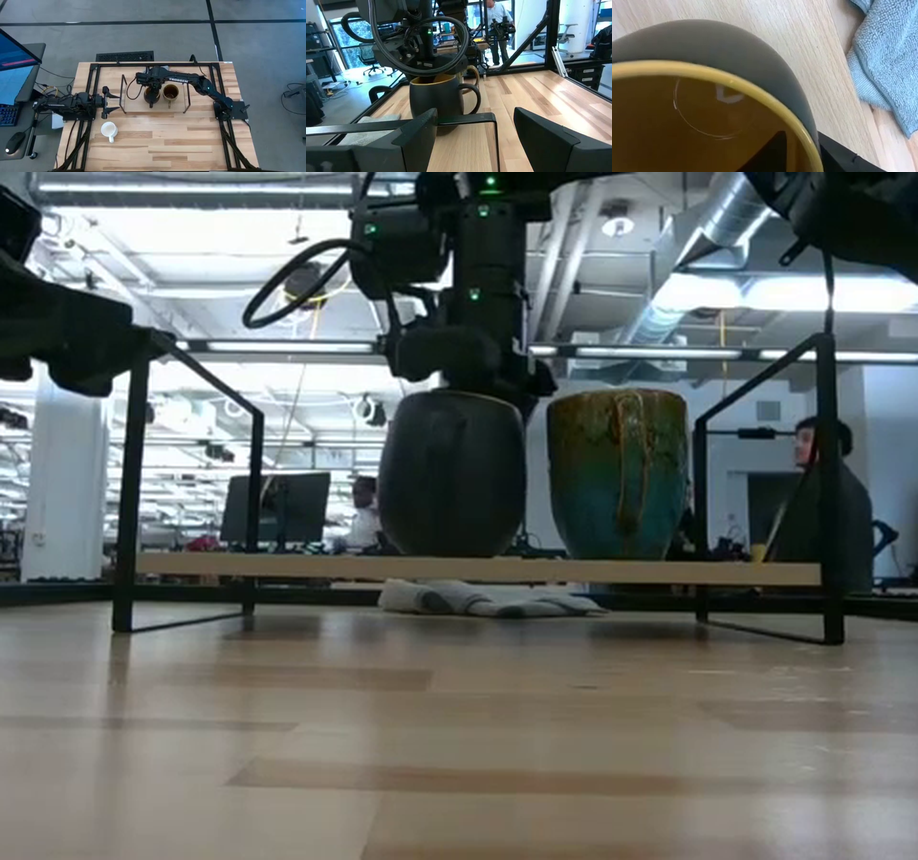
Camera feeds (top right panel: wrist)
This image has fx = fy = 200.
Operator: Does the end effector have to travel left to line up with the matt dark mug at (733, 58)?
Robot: yes
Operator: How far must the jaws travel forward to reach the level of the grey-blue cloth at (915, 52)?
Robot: Looks like 12.9 cm.
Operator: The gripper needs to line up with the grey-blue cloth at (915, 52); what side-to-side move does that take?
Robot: That's 14.0 cm right.
